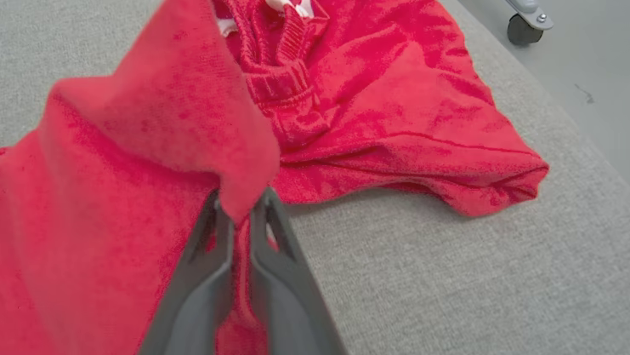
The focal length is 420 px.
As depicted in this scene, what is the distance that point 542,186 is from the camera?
258mm

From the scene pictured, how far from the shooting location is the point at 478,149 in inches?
8.62

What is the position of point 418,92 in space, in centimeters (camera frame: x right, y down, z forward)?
(5.1, -4.3, 22.6)

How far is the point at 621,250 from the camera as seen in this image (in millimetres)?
243

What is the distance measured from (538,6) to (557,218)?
878mm

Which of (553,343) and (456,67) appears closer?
(553,343)

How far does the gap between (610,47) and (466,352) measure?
0.94m

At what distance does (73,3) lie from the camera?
29.2cm

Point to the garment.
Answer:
[157,142]

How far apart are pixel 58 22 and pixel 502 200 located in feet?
1.02

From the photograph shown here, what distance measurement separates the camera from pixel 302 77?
0.657 ft

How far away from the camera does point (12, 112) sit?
226 millimetres

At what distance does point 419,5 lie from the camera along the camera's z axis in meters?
0.29

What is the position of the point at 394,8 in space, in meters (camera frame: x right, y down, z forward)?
(0.050, -0.110, 0.282)

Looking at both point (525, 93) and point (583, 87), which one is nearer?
point (525, 93)

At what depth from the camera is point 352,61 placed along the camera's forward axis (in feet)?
0.82

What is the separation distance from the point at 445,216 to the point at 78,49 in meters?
0.25

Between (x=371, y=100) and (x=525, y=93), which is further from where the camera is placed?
(x=525, y=93)
